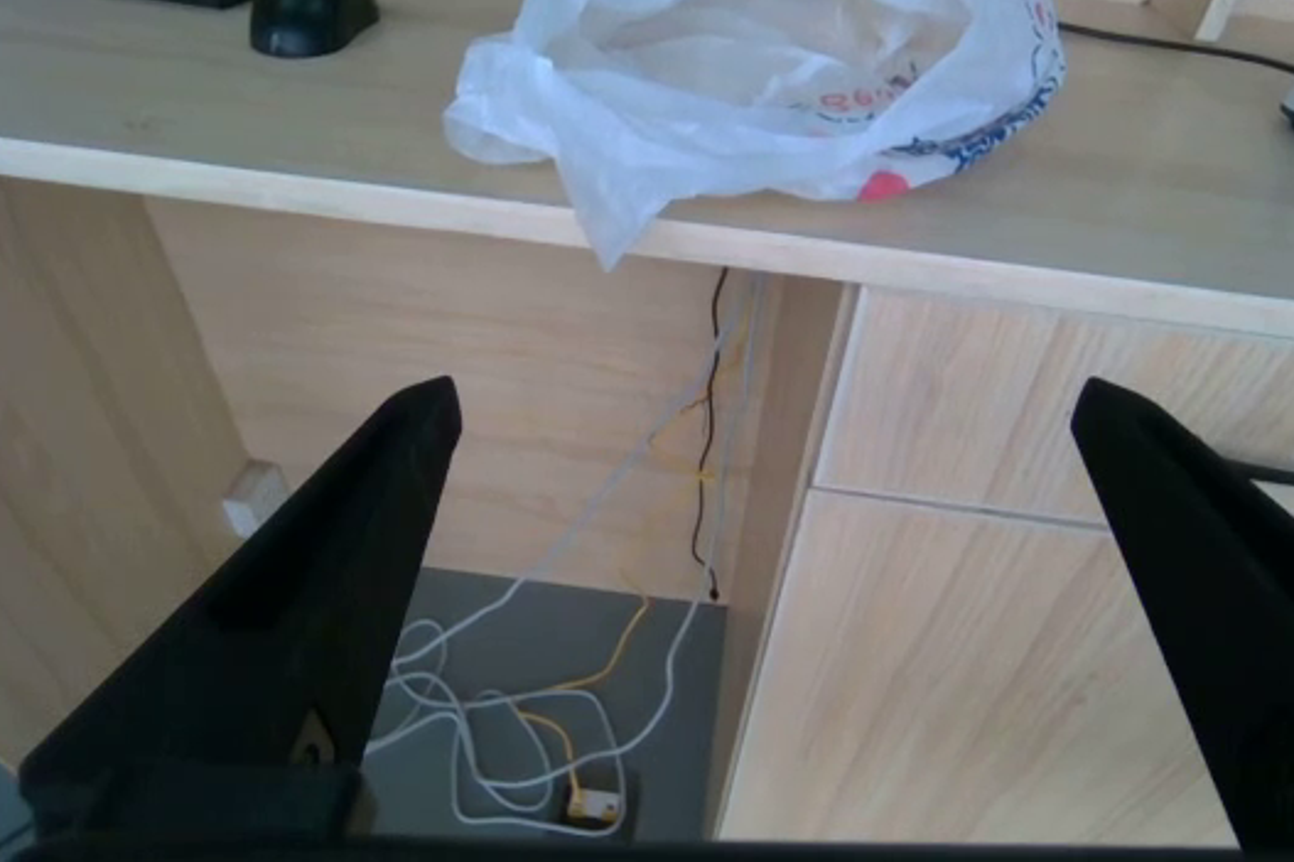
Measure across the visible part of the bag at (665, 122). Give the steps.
Actual size: about 27.5 cm
Opposite edges: (445, 122), (1030, 122)
Size in pixels = 1030 - 445 = 585 px
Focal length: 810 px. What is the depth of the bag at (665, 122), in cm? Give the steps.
Depth = focal length * actual size / size in pixels = 810 * 27.5 / 585 = 38.1 cm
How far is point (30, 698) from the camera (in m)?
0.891
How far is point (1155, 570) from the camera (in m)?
0.112
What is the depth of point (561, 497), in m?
1.198
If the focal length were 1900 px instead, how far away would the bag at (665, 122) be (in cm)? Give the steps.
Depth = focal length * actual size / size in pixels = 1900 * 27.5 / 585 = 89.3 cm
